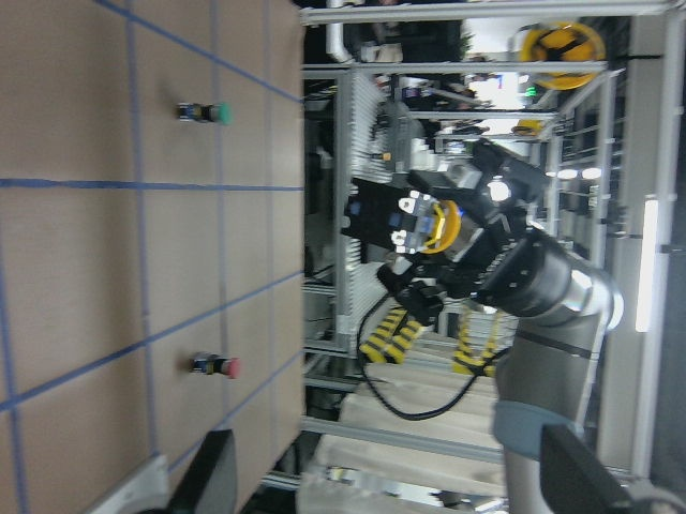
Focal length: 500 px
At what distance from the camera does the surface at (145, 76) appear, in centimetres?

72.9cm

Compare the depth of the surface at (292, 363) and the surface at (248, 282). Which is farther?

the surface at (292, 363)

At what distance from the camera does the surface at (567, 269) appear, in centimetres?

43.6cm

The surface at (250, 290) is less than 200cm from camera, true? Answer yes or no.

yes

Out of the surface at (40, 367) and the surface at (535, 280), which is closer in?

the surface at (535, 280)

